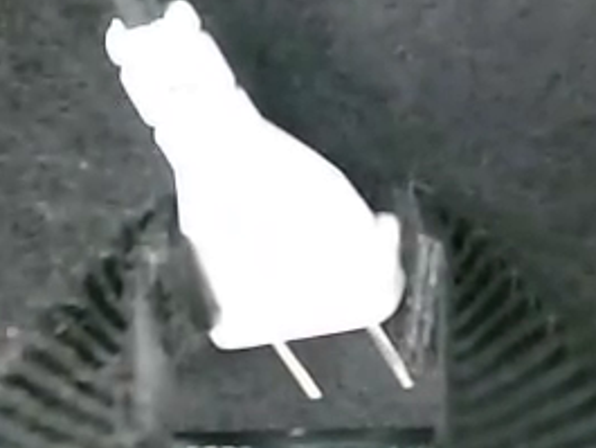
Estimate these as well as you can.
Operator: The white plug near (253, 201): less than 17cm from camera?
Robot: Yes.
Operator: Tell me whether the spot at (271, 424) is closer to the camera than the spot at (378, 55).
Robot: No.
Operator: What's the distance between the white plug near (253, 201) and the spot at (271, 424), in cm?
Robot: 4
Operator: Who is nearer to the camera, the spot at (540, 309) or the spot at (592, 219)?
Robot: spot at (540, 309)
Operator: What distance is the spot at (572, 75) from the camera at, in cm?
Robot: 12
